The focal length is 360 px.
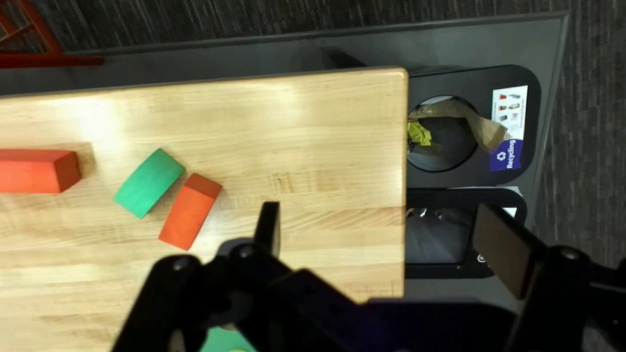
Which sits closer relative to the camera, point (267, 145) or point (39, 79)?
point (267, 145)

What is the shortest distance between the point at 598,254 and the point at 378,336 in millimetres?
2005

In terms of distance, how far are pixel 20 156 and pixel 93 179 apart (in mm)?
71

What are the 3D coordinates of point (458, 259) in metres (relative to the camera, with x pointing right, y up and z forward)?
(0.410, -0.236, 1.015)

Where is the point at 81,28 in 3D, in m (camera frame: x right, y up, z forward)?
(-0.832, 0.533, 1.290)

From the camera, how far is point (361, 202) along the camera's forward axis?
0.412 metres

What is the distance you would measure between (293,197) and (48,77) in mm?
1431

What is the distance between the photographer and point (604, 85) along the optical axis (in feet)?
4.408

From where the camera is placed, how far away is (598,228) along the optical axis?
5.091 ft

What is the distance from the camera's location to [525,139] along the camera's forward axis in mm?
860

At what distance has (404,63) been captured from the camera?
132.1cm

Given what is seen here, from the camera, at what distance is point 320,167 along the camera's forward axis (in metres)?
0.399

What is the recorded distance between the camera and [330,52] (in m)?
1.307

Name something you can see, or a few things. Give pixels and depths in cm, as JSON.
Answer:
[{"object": "short red block", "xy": [190, 210], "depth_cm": 37.8}, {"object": "green half-round", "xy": [149, 184], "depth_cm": 37.0}, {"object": "worktop", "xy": [313, 127], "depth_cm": 38.3}, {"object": "bin", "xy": [439, 272], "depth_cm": 102.7}, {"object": "orange block", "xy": [32, 170], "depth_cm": 36.4}]

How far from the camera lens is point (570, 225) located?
154.9cm

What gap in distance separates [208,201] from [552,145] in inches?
59.18

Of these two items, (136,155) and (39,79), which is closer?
(136,155)

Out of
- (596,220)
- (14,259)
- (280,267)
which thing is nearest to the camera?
(280,267)
